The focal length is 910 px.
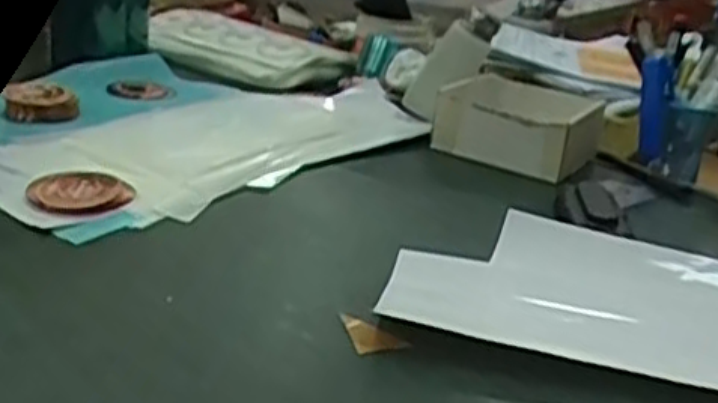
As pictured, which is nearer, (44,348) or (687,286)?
(44,348)

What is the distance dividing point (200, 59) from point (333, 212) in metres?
0.44

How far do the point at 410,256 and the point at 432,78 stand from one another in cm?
32.3

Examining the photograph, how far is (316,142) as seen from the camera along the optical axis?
856 mm

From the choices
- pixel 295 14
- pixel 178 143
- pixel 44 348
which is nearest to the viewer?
pixel 44 348

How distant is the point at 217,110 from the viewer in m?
0.89

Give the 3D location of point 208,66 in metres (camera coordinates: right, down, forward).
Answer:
(-0.174, -0.156, 1.055)

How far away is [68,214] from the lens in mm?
656

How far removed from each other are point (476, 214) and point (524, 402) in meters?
0.23

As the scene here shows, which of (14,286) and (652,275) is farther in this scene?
(652,275)

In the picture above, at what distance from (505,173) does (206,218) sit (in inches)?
12.00

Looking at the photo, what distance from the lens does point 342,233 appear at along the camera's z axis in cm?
66.3

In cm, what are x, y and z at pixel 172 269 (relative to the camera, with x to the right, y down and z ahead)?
(-12.0, 4.4, 58.8)

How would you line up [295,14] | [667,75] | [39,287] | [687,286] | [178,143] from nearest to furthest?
1. [39,287]
2. [687,286]
3. [178,143]
4. [667,75]
5. [295,14]

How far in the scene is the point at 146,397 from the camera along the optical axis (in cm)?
46.5

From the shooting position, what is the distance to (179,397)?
1.535ft

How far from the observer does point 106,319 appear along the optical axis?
0.52 meters

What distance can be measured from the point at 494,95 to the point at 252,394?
1.850 feet

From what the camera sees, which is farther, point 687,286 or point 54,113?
point 54,113

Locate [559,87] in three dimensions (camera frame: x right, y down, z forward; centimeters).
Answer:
(21.7, -12.3, 97.9)

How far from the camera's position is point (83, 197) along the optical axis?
669 mm

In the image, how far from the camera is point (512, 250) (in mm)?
646

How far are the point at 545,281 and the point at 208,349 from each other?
0.25m
